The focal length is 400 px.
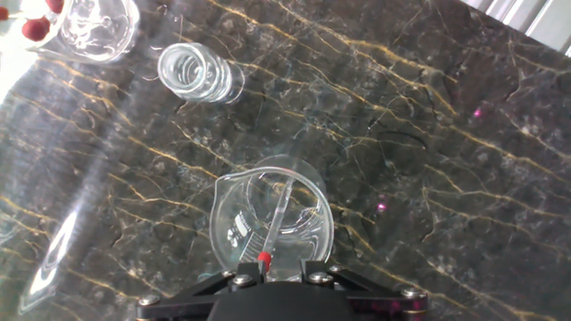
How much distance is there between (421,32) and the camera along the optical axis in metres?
0.353

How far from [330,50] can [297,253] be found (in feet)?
0.614

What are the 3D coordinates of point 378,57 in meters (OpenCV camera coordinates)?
(0.080, -0.088, 0.358)

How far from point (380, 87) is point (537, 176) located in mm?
161

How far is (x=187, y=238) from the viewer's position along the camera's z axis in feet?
1.276

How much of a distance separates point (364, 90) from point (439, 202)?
0.124 m

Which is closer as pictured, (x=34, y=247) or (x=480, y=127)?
(x=480, y=127)

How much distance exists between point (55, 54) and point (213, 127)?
0.161 m

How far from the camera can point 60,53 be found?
1.230 ft

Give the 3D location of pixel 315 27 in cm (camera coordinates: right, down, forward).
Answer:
(2.4, -11.5, 35.9)

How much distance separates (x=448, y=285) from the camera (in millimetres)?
378

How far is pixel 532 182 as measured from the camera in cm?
36.2

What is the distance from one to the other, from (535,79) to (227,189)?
29.0 cm

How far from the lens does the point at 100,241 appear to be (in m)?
0.395

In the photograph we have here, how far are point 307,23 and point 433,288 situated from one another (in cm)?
27.0

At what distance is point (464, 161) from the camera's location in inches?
14.32

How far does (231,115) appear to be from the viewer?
14.69 inches

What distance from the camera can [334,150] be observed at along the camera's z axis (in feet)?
1.214

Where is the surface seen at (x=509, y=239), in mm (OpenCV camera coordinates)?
(202, 76, 369)

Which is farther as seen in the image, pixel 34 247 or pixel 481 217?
pixel 34 247
